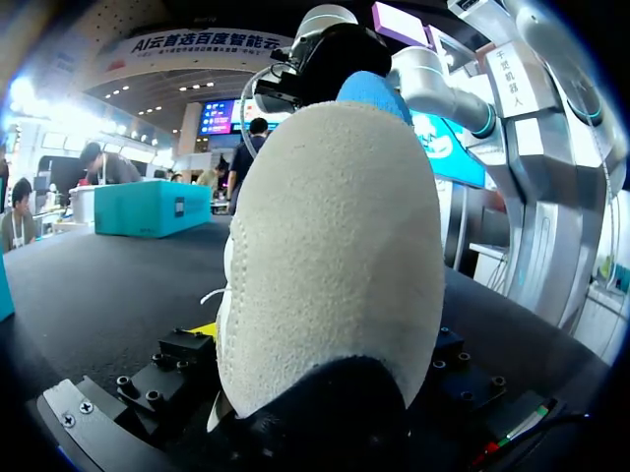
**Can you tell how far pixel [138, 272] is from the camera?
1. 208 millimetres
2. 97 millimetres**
1.

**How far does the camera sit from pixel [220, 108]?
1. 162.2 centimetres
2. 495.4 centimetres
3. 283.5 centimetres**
2.

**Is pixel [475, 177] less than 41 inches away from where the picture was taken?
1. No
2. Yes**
1.

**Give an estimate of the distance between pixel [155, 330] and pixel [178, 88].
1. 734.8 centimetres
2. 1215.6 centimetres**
1.

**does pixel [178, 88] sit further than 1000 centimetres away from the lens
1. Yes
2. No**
2.

